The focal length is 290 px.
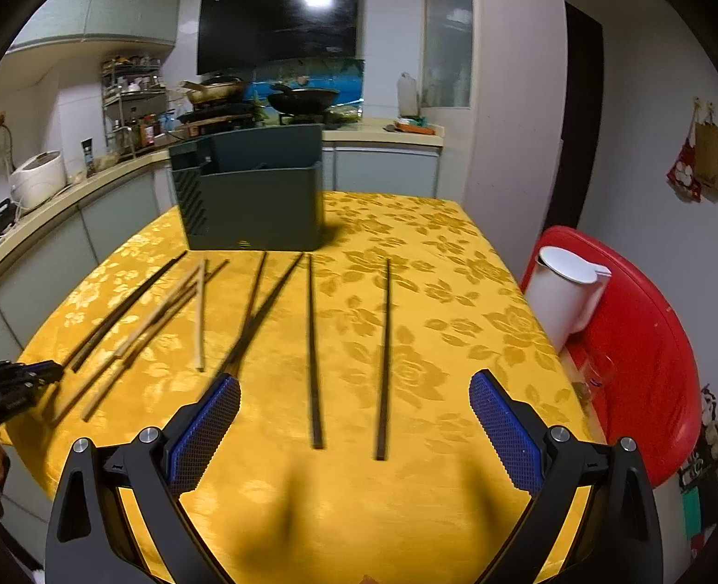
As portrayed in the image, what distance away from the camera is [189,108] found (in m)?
1.15

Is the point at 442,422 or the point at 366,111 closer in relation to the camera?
the point at 442,422

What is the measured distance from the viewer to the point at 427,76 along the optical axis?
3.468 ft

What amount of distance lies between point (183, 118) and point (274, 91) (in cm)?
53.7

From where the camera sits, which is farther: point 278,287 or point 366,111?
point 366,111

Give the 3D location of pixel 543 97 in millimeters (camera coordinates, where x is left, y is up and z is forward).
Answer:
(-542, 572, 552)

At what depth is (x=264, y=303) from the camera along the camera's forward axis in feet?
0.91

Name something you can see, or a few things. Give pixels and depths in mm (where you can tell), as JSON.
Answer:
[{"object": "rice cooker", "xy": [38, 178]}, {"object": "holder", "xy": [256, 196], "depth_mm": 326}, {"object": "red plastic stool", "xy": [635, 344]}, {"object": "white jug", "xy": [566, 289], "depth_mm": 416}]

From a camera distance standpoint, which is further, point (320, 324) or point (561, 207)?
point (561, 207)

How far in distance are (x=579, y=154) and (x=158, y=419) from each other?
2.21 metres

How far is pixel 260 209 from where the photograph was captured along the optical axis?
0.34 m

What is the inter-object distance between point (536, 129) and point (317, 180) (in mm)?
734

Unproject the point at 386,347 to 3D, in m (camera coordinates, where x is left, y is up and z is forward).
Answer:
(-0.024, -0.047, 0.239)

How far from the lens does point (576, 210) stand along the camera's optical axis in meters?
1.55

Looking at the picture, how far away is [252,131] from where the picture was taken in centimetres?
31.0

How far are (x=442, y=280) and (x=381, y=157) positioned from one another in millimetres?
780

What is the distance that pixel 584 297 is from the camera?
1.363 ft

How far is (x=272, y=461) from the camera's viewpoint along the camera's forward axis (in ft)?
0.50
